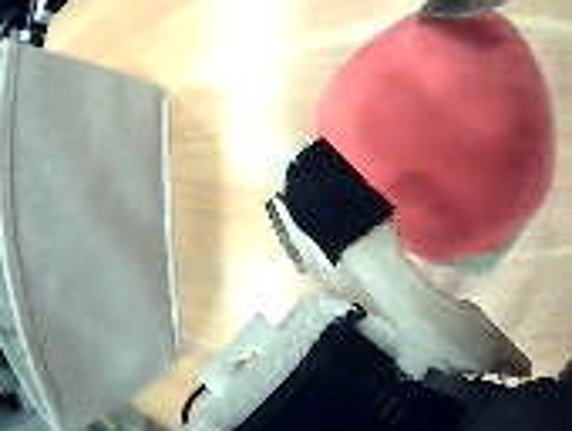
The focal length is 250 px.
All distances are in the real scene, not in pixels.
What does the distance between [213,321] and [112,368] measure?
0.349 ft

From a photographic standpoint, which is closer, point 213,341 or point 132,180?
point 132,180

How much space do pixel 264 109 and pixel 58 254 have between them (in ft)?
0.625

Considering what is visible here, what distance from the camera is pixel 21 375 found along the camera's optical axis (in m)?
0.167

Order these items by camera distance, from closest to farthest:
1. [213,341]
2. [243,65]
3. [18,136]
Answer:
[18,136], [243,65], [213,341]

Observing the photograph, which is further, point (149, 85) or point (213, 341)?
point (213, 341)

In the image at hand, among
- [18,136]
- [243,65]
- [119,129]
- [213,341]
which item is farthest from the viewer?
[213,341]

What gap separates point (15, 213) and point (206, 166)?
159mm

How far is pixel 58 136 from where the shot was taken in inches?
4.71

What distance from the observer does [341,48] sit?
0.169 meters

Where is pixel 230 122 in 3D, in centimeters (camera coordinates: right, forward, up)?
(-4.5, 20.6, 7.9)

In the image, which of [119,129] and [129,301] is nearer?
[119,129]

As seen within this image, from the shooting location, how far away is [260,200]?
0.209 metres

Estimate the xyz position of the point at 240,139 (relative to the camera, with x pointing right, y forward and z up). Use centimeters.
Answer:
(-3.6, 20.6, 6.3)

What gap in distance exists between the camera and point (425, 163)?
96mm

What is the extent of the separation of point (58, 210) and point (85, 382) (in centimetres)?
14.7

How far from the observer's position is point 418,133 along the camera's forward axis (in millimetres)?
92

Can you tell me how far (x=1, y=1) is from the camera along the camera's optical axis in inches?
29.73

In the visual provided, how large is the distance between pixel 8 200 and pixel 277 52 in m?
0.223

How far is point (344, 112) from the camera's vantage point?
0.103 metres

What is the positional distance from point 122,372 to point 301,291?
178 mm

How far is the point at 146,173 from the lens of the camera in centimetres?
20.4

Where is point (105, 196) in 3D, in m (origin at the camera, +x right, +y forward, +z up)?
(-0.137, 0.164, 0.011)
